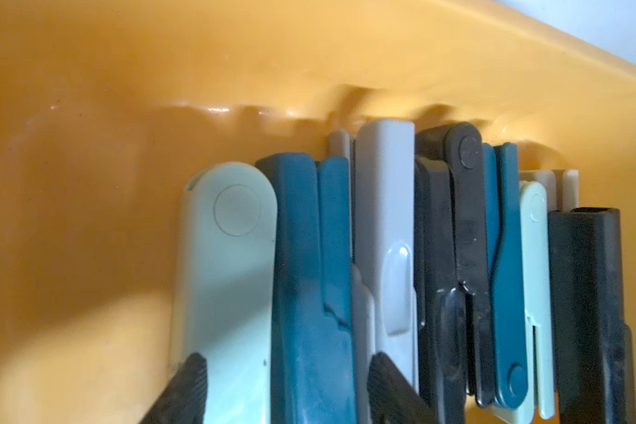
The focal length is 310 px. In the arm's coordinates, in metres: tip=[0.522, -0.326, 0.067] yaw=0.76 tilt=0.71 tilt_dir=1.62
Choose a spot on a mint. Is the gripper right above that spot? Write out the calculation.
Mint: at (229, 256)
Going straight down, the gripper lands at: (264, 346)
Offset right in the picture ≈ -0.013 m
Offset up in the picture ≈ 0.030 m
Picture right, in the arm's axes = (cos(yaw), sin(yaw)) = (cos(0.76), sin(0.76)) = (0.725, 0.689)
Picture up, in the arm's axes = (-sin(yaw), cos(yaw)) = (-0.689, 0.725)
Move = offset right × picture right + offset up × picture up = -0.013 × (0.725, 0.689) + 0.030 × (-0.689, 0.725) = (-0.030, 0.013) m
Goal = tip + move = (0.522, -0.326) + (-0.030, 0.013) = (0.492, -0.313) m
Distance to move = √((-0.030)² + 0.013²) = 0.033 m
Lined up (within 0.02 m)? 0.033 ≥ 0.02, so no
